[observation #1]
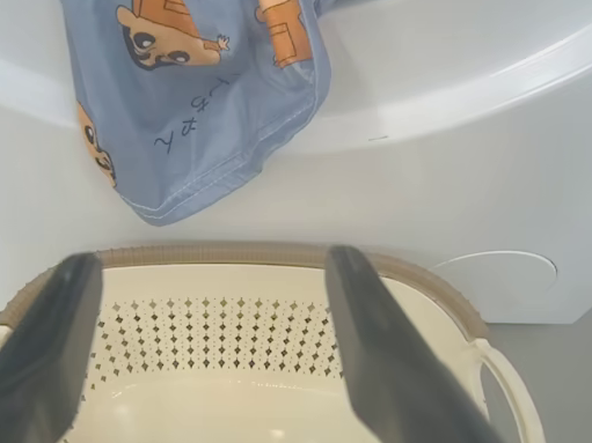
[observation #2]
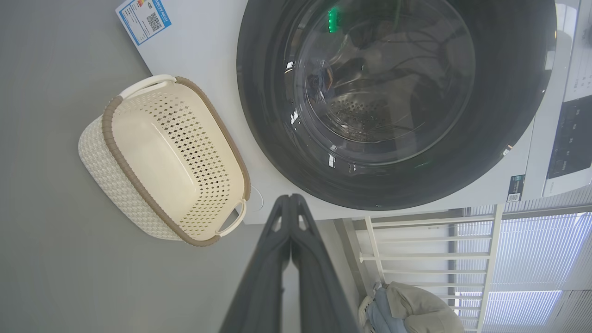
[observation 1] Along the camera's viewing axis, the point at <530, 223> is 31.6 centimetres out.
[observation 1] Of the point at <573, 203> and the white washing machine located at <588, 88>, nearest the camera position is the white washing machine located at <588, 88>.
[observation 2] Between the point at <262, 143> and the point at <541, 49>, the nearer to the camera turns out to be the point at <541, 49>.
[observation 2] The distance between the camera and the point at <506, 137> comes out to 31.7 centimetres.
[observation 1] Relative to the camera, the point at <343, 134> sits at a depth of 27.9 centimetres.
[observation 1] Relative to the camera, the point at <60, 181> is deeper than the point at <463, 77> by 5.0 centimetres.
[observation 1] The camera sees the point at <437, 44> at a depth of 24.4 centimetres.
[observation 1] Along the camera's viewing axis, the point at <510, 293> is 37.3 centimetres out.
